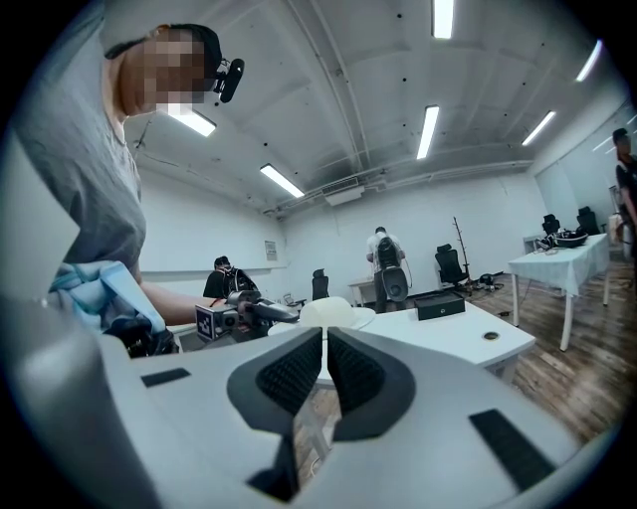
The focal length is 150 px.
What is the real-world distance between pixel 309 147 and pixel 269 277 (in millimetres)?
2981

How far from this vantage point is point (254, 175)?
2.745 meters

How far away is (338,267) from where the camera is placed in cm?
375.1

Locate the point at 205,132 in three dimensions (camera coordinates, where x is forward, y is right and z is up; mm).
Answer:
(1126, -1268, 1312)

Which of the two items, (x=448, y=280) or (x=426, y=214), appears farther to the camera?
(x=426, y=214)

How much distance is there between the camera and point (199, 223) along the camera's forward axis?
2211 millimetres

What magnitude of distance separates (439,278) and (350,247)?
223.7cm

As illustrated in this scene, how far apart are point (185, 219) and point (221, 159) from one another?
1204mm

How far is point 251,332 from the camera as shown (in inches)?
9.12

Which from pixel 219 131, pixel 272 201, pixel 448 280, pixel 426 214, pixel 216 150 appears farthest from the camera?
pixel 272 201

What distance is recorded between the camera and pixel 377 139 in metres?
2.492

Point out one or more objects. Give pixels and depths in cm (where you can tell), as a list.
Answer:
- tabletop (448, 333): 42.9 cm
- white hat (333, 315)

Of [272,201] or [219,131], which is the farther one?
[272,201]

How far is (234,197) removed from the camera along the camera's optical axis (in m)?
2.883

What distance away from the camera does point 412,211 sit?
319.3 cm

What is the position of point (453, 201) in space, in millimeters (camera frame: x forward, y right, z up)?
(2826, 3155, 1238)

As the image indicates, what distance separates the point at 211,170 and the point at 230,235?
1.310 metres

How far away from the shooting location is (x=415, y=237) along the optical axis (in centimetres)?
315.3
